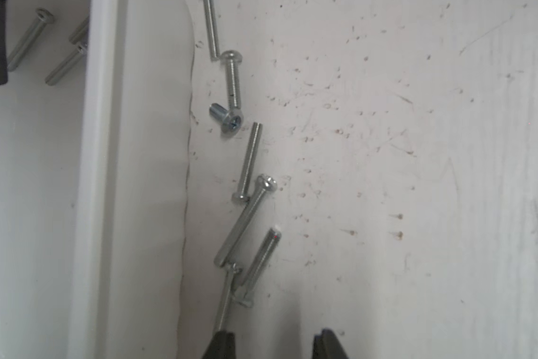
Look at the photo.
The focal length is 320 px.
how far forward along the approach axis is the short screw seen at (240, 196) relative to the finger tips
A: 0.015 m
B: 0.029 m
C: 0.057 m
D: 0.110 m

C

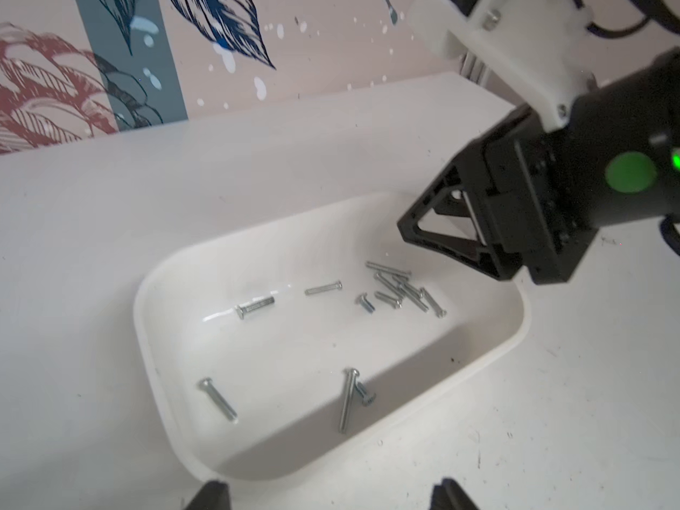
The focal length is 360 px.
how far forward along the approach axis is the small silver-grey metal screw seen at (206, 385) relative to the finger tips
A: 0.082 m
B: 0.135 m

B

